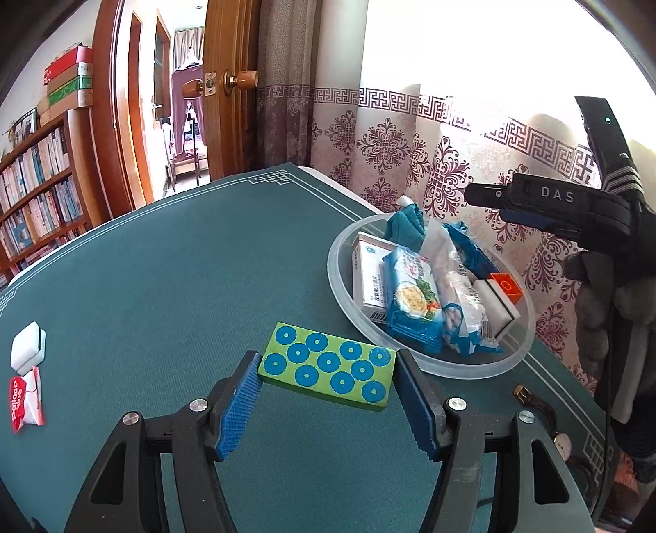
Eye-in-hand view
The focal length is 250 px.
Question: For point (183, 377) and the green dotted block seen at (328, 371), which is farther from the camera?
Answer: point (183, 377)

Question: For the bowl seen at (431, 365) and point (525, 293), which is farther from the camera?
Answer: point (525, 293)

Question: For point (433, 115) and the table seen at (164, 287), which is farther from the camera?
Answer: point (433, 115)

Question: For point (444, 142) and point (408, 446), which is farther from the camera?
Answer: point (444, 142)

Question: For point (195, 93) and point (345, 493), which is farther from the camera?
Answer: point (195, 93)

